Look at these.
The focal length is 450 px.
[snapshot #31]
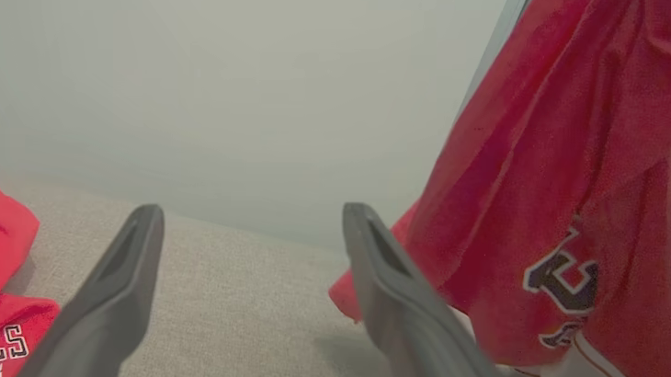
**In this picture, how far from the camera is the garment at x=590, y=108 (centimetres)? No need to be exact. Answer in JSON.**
{"answer_cm": 21}

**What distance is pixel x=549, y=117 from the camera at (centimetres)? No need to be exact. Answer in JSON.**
{"answer_cm": 22}

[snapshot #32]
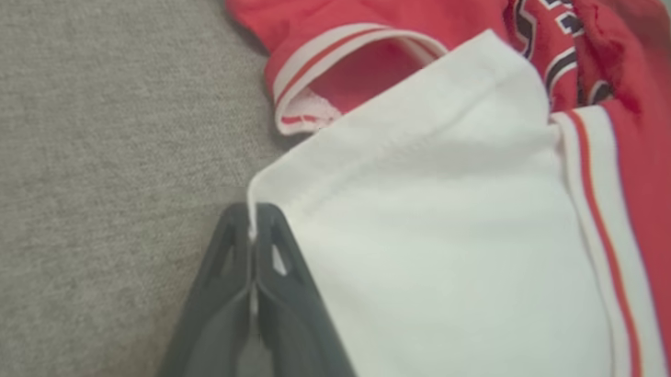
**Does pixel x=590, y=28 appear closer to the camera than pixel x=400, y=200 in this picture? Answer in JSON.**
{"answer": false}

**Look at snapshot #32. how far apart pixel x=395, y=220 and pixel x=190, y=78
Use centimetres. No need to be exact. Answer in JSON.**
{"answer_cm": 7}

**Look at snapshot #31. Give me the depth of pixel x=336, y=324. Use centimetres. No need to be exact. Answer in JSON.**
{"answer_cm": 37}

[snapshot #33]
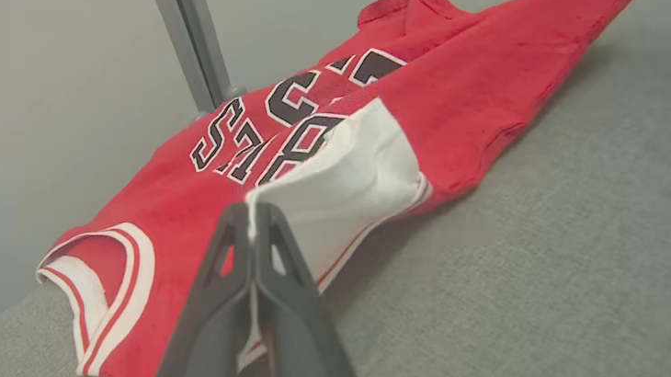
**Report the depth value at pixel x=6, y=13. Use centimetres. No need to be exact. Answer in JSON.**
{"answer_cm": 38}

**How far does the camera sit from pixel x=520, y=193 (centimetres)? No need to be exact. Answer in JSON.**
{"answer_cm": 27}

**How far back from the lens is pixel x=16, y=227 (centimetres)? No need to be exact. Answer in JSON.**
{"answer_cm": 46}

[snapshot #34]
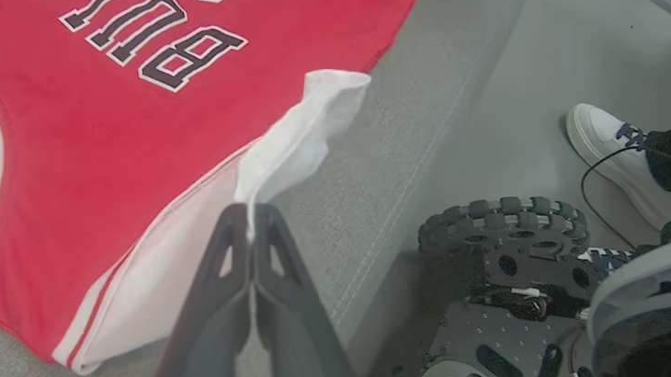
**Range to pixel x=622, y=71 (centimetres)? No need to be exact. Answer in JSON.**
{"answer_cm": 102}

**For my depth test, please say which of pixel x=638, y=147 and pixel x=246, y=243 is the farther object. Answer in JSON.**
{"answer": "pixel x=638, y=147"}

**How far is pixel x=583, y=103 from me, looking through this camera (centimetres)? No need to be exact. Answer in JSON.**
{"answer_cm": 92}

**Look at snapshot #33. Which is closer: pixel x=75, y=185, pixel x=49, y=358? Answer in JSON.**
{"answer": "pixel x=49, y=358"}

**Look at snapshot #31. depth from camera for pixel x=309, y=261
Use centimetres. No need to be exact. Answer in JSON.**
{"answer_cm": 47}

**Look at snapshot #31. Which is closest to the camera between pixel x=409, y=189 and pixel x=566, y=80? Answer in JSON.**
{"answer": "pixel x=566, y=80"}

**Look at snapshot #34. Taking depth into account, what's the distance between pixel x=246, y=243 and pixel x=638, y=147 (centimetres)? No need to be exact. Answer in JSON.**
{"answer_cm": 85}

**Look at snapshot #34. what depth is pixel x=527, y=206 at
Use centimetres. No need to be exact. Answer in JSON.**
{"answer_cm": 53}

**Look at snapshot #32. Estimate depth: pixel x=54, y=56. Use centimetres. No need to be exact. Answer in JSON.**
{"answer_cm": 11}

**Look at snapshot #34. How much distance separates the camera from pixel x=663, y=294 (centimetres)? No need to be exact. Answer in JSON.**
{"answer_cm": 27}

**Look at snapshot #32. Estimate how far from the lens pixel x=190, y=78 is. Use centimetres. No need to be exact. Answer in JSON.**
{"answer_cm": 13}

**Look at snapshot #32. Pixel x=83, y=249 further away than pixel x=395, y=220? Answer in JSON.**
{"answer": false}

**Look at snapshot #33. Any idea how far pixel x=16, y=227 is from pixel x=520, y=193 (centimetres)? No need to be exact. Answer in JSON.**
{"answer_cm": 50}

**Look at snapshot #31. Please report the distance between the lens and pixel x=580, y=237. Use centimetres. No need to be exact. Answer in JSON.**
{"answer_cm": 24}

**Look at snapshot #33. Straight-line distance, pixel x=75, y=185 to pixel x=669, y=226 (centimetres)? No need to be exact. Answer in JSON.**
{"answer_cm": 53}

